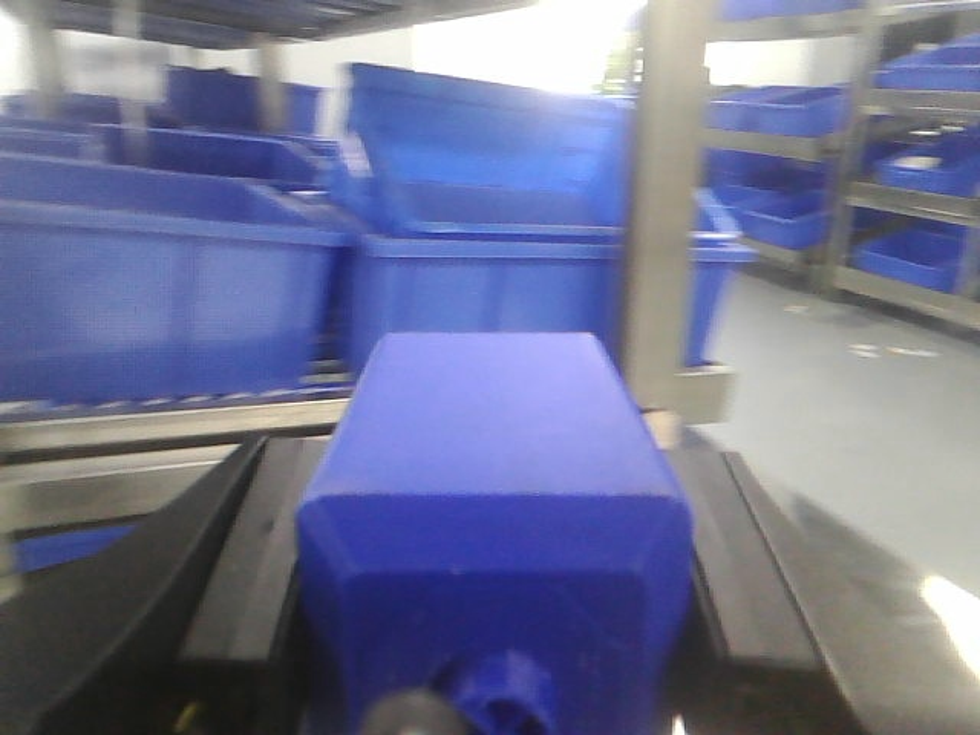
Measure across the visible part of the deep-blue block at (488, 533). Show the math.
True size: about 4.1 cm
Edge pixels: (299, 533), (691, 533)
Size in the image = 691 - 299 = 392 px
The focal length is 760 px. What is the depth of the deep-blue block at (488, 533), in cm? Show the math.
Distance = focal length * true size / size in the image = 760 * 4.1 / 392 = 7.9 cm
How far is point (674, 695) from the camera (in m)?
0.09
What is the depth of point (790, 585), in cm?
8.3
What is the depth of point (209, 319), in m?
0.69
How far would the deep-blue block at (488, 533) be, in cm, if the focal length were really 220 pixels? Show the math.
Distance = focal length * true size / size in the image = 220 * 4.1 / 392 = 2.3 cm
